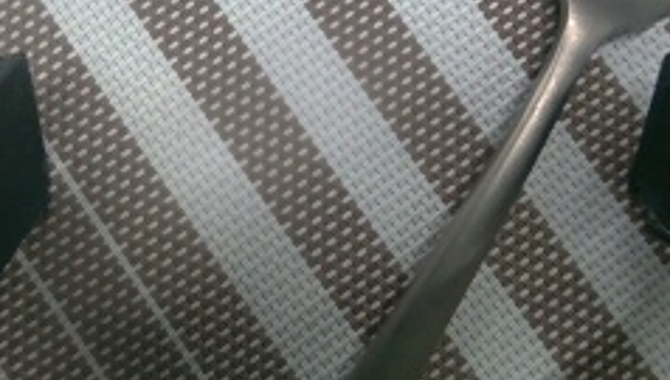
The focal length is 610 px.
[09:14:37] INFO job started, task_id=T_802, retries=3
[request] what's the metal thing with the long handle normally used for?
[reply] it's normally used for eating or serving food.
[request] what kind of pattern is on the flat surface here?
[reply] brown and whitish stripes
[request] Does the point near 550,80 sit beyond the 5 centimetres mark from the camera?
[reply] Yes
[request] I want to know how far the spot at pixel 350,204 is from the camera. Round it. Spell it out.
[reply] Nine centimetres
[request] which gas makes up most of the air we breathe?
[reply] nitrogen
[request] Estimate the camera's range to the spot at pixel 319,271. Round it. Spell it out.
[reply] Nine centimetres
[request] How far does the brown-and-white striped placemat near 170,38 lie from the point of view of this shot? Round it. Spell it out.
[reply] Nine centimetres
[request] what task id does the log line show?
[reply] the log line shows task id T_802.
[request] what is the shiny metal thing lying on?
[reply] it's lying on a woven placemat.
